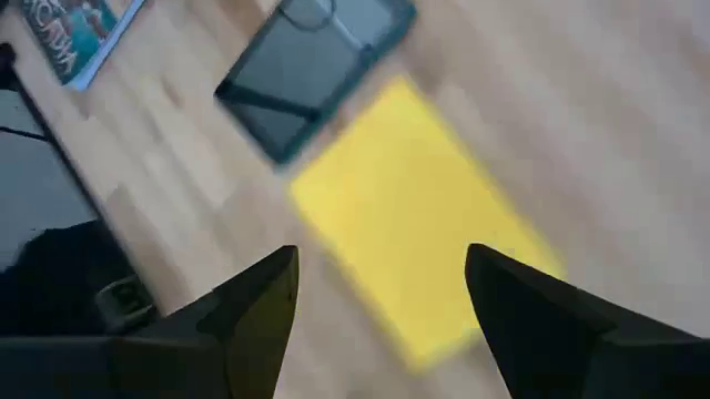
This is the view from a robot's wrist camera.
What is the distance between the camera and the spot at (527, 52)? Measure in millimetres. 266
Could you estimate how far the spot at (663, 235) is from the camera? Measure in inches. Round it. 10
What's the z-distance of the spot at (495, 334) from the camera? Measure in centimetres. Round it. 9
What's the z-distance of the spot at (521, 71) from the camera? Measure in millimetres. 269
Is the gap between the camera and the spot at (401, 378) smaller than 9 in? No
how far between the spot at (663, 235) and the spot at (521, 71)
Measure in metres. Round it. 0.15
